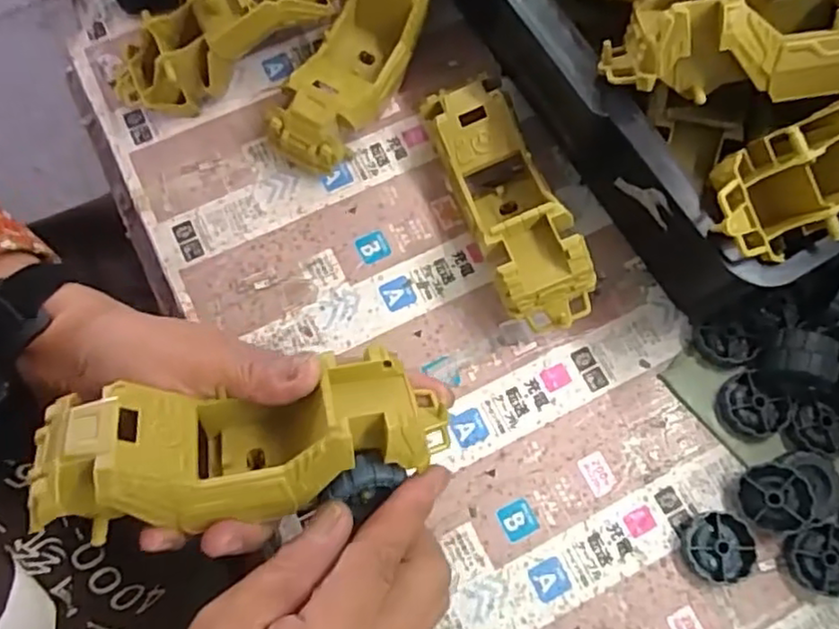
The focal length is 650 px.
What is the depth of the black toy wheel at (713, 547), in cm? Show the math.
Edges: (680, 547), (755, 547)
Actual size: about 4.3 cm
Size in the image = 755 - 680 = 75 px
Distance from the camera = focal length * actual size / size in the image = 650 * 4.3 / 75 = 37.3 cm
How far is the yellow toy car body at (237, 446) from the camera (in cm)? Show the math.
Edges: (28, 475), (448, 414)
Actual size: about 18.8 cm
Size in the image = sqrt((448 - 28)^2 + (475 - 414)^2) = 424 px
Distance from the camera = focal length * actual size / size in the image = 650 * 18.8 / 424 = 28.8 cm
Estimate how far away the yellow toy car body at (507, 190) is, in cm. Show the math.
Edges: (459, 87), (569, 326)
Actual size: about 16.2 cm
Size in the image = sqrt((569 - 459)^2 + (326 - 87)^2) = 263 px
Distance from the camera = focal length * actual size / size in the image = 650 * 16.2 / 263 = 40.0 cm
